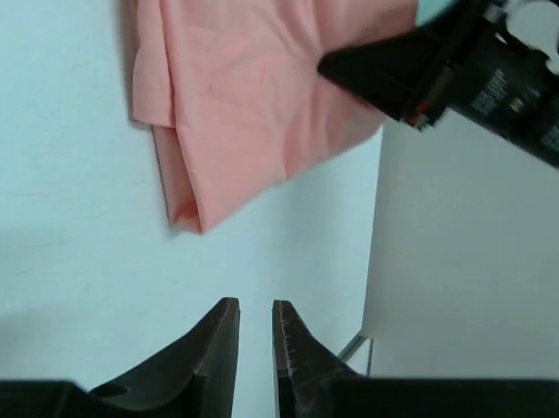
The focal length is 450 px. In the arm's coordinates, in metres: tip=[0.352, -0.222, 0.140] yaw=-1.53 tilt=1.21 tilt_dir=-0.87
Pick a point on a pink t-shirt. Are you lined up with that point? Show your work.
Pink t-shirt: pixel (246, 83)
Where the gripper would land if lowered vertically: (11, 263)
Gap right in the picture ≈ 0.181 m
Gap up in the picture ≈ 0.091 m
Picture right, in the arm's axes = (cos(yaw), sin(yaw)) = (cos(-1.53), sin(-1.53)) = (0.041, -0.999)
Picture up, in the arm's axes = (-sin(yaw), cos(yaw)) = (0.999, 0.041)
Move = gap right × picture right + gap up × picture up = 0.181 × (0.041, -0.999) + 0.091 × (0.999, 0.041) = (0.098, -0.177) m
Goal = tip + move = (0.352, -0.222) + (0.098, -0.177) = (0.450, -0.399) m
Length of the move = √(0.098² + (-0.177)²) = 0.202 m
Lined up (within 0.02 m)? 0.202 ≥ 0.02, so no
